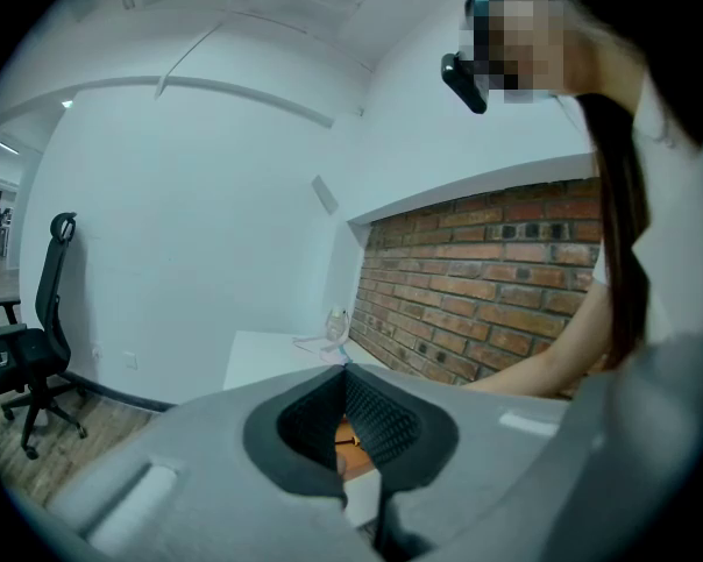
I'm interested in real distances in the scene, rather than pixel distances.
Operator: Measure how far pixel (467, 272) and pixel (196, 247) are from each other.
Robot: Approx. 119.7 cm
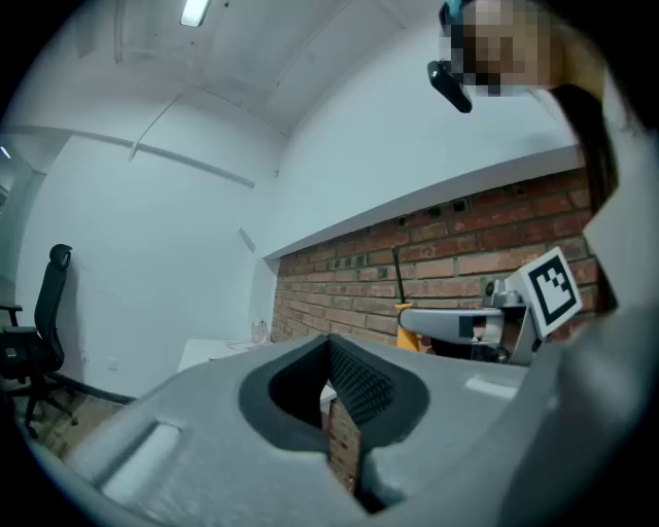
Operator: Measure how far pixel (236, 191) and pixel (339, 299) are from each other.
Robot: Approx. 137.0 cm
